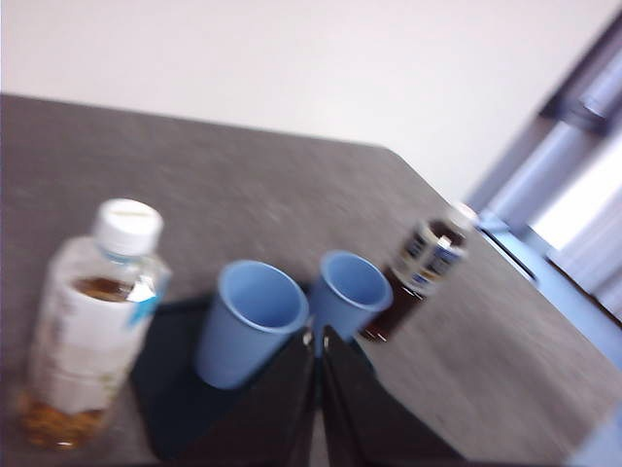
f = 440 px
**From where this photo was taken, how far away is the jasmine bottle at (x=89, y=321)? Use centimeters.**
25.5

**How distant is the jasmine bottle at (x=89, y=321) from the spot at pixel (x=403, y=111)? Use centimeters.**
102.6

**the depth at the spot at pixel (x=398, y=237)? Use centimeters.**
84.6

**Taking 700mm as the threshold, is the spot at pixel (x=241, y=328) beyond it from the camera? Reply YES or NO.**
NO

